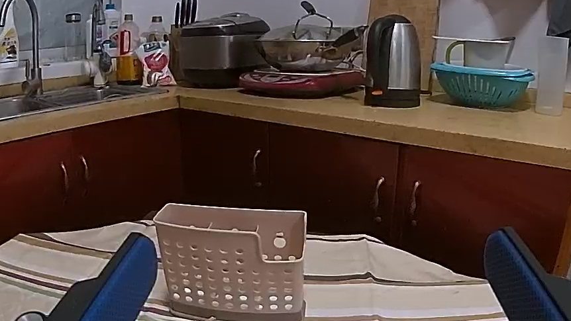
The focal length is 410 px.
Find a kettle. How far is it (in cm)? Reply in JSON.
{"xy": [393, 54], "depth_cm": 97.6}
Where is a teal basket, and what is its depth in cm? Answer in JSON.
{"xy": [470, 87], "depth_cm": 101.3}
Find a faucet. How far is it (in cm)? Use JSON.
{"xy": [32, 87], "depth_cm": 112.3}
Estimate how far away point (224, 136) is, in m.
1.116
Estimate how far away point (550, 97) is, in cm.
95.1
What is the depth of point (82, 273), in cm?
54.1
